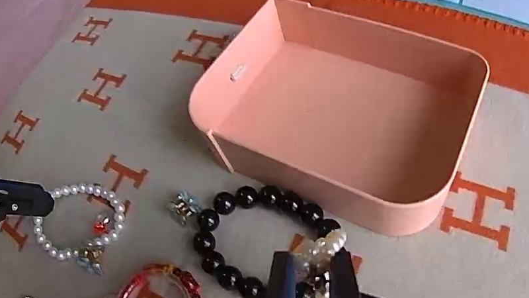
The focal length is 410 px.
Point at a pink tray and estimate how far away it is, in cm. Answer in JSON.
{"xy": [350, 112], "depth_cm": 29.3}
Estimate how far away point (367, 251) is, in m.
0.239
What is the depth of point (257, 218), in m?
0.261
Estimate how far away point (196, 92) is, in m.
0.262
